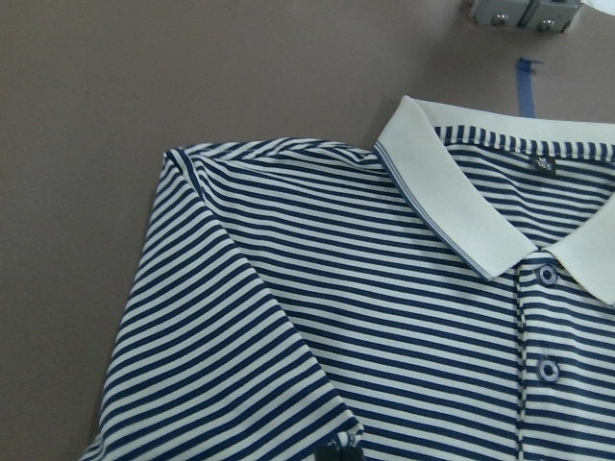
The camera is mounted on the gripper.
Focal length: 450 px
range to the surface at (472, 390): 8.0in
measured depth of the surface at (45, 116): 10.1in
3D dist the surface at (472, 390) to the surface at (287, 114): 6.9in
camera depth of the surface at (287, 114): 10.3in
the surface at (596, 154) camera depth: 10.1in
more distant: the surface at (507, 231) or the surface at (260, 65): The surface at (260, 65)
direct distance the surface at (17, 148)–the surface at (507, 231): 10.6in
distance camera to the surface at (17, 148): 9.7in
